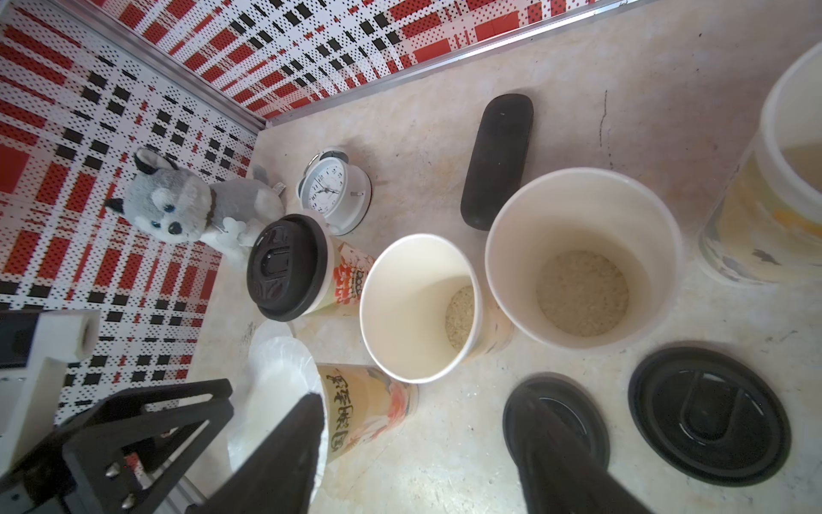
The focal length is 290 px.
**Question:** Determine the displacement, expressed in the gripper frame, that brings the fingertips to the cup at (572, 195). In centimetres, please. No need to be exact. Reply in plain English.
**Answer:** 9 centimetres to the right, 4 centimetres up and 11 centimetres forward to get there.

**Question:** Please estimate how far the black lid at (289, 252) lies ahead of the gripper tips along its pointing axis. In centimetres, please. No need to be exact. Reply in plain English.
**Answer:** 16 centimetres more.

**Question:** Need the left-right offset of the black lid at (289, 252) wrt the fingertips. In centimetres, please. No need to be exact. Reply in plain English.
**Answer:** Around 11 centimetres to the left.

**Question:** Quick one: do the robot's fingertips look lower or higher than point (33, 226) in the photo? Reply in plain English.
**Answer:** The robot's fingertips are lower in the photo.

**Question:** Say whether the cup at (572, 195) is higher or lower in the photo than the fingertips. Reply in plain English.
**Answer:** In the photo, the cup at (572, 195) appears higher than the fingertips.

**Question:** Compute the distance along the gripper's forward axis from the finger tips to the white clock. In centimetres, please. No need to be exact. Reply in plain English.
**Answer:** The white clock: 40 centimetres.

